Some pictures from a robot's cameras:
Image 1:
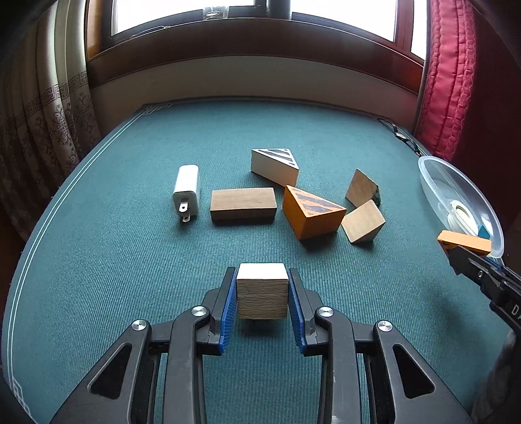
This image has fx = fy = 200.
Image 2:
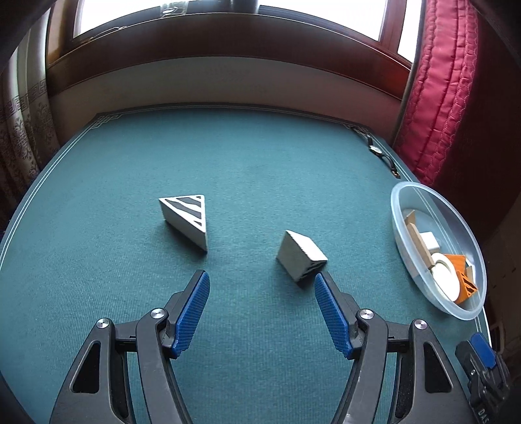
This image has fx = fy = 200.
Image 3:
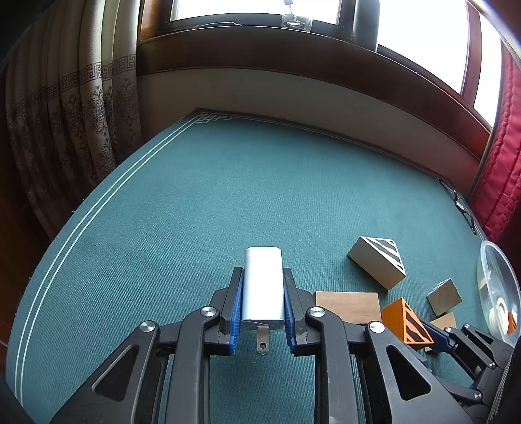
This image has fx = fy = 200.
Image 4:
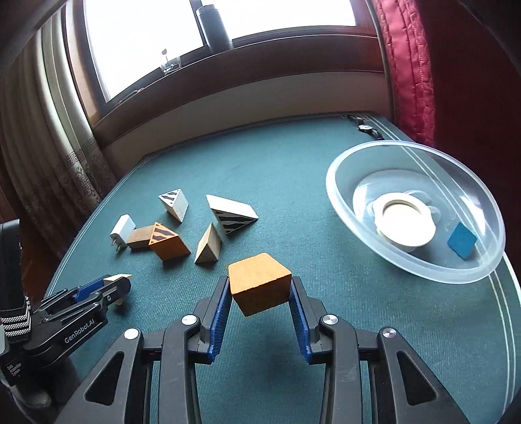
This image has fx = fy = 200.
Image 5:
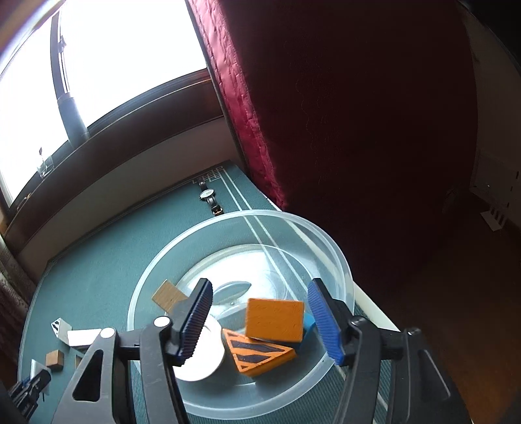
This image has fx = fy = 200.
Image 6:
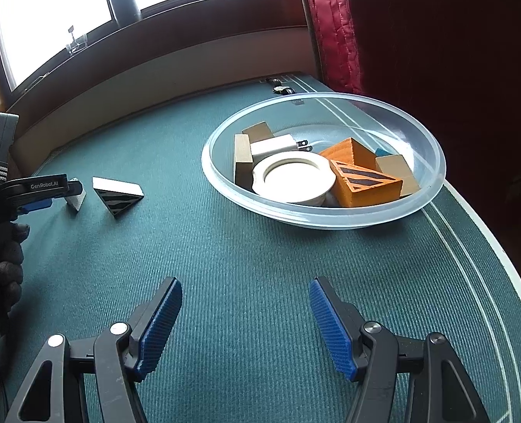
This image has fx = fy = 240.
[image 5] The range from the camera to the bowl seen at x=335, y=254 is 7 inches.
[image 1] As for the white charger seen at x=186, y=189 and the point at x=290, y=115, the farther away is the point at x=290, y=115.
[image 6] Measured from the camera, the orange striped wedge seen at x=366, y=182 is 6 inches away.
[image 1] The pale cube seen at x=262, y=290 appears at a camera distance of 4 inches.
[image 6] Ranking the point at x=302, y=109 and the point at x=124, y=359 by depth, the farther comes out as the point at x=302, y=109.
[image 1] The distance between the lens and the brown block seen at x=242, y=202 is 7 inches.
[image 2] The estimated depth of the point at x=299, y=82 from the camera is 16 inches.
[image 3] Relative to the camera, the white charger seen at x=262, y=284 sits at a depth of 4 inches.
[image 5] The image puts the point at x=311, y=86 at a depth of 9 inches.
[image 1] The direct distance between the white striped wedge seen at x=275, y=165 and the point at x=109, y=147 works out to 13 inches.
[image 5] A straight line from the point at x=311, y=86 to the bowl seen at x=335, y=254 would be 9 inches long.
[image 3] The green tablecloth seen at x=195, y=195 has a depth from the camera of 9 inches.
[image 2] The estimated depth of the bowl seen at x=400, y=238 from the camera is 7 inches.
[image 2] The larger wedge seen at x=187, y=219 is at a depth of 6 inches.
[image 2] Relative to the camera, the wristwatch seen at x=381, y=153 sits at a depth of 14 inches.
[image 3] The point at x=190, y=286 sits 6 inches from the camera.
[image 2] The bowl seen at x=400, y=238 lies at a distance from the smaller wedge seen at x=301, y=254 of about 5 inches.
